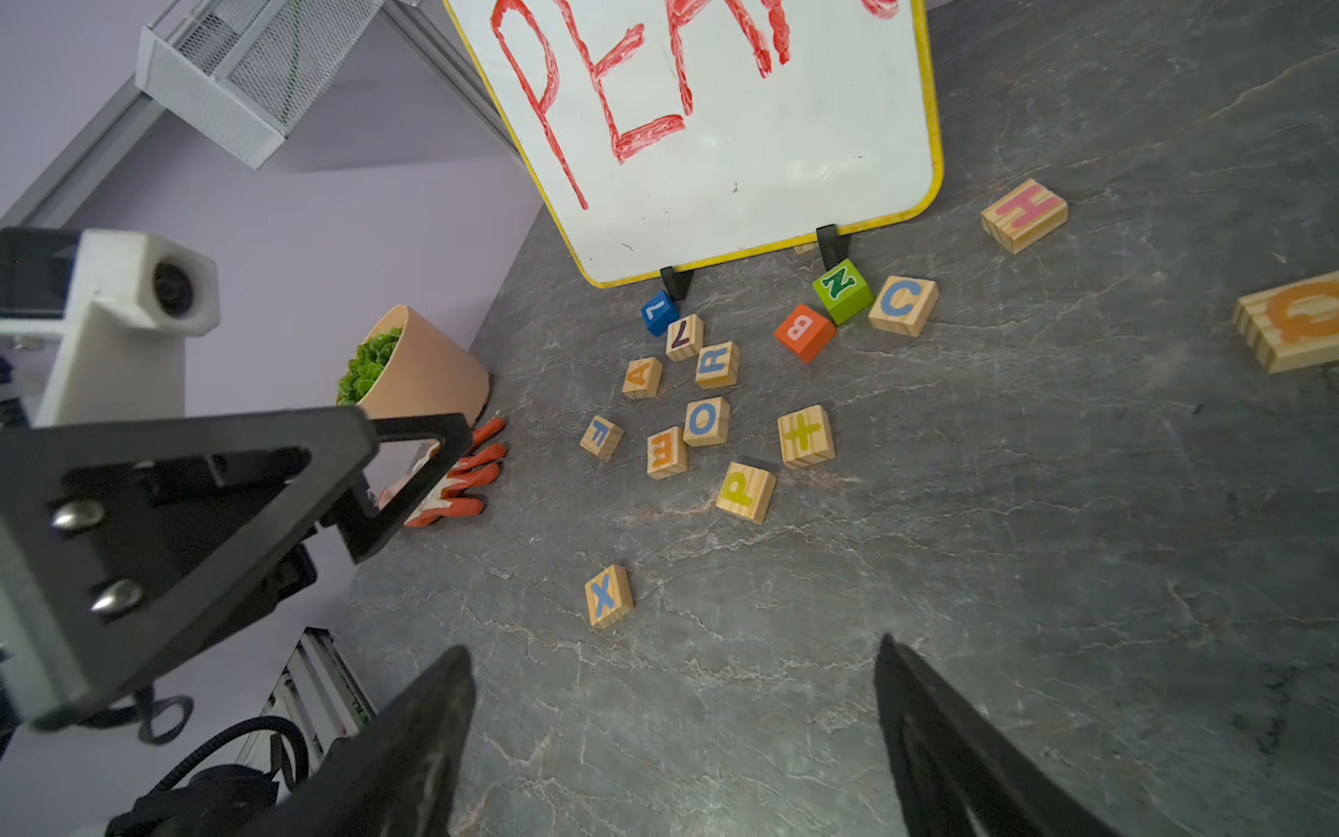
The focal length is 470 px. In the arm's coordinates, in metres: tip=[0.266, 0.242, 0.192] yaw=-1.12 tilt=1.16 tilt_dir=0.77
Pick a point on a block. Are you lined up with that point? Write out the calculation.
Block: at (1029, 210)
Going straight down, the gripper lands at: (902, 718)
Offset right in the picture ≈ 0.129 m
Offset up in the picture ≈ 0.223 m
Picture right, in the arm's axes = (cos(yaw), sin(yaw)) = (cos(-1.12), sin(-1.12)) = (0.436, -0.900)
Picture up, in the arm's axes = (-sin(yaw), cos(yaw)) = (0.900, 0.436)
Move = offset right × picture right + offset up × picture up = 0.129 × (0.436, -0.900) + 0.223 × (0.900, 0.436) = (0.257, -0.019) m
Target = tip + move = (0.266, 0.242) + (0.257, -0.019) = (0.523, 0.223) m
Distance to move = √(0.257² + (-0.019)²) = 0.258 m
Lined up (within 0.02 m)? 0.258 ≥ 0.02, so no
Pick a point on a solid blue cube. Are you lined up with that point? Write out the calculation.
Solid blue cube: at (657, 312)
Going straight down, the gripper lands at: (902, 718)
Offset right in the picture ≈ -0.129 m
Offset up in the picture ≈ 0.293 m
Picture right, in the arm's axes = (cos(yaw), sin(yaw)) = (cos(-1.12), sin(-1.12)) = (0.436, -0.900)
Picture up, in the arm's axes = (-sin(yaw), cos(yaw)) = (0.900, 0.436)
Move = offset right × picture right + offset up × picture up = -0.129 × (0.436, -0.900) + 0.293 × (0.900, 0.436) = (0.207, 0.244) m
Target = tip + move = (0.266, 0.242) + (0.207, 0.244) = (0.473, 0.486) m
Distance to move = √(0.207² + 0.244²) = 0.320 m
Lined up (within 0.02 m)? 0.320 ≥ 0.02, so no
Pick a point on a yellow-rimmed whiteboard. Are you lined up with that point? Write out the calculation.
Yellow-rimmed whiteboard: at (713, 126)
Going straight down, the gripper lands at: (902, 718)
Offset right in the picture ≈ -0.018 m
Offset up in the picture ≈ 0.337 m
Picture right, in the arm's axes = (cos(yaw), sin(yaw)) = (cos(-1.12), sin(-1.12)) = (0.436, -0.900)
Picture up, in the arm's axes = (-sin(yaw), cos(yaw)) = (0.900, 0.436)
Move = offset right × picture right + offset up × picture up = -0.018 × (0.436, -0.900) + 0.337 × (0.900, 0.436) = (0.295, 0.163) m
Target = tip + move = (0.266, 0.242) + (0.295, 0.163) = (0.561, 0.405) m
Distance to move = √(0.295² + 0.163²) = 0.337 m
Lined up (within 0.02 m)? 0.337 ≥ 0.02, so no
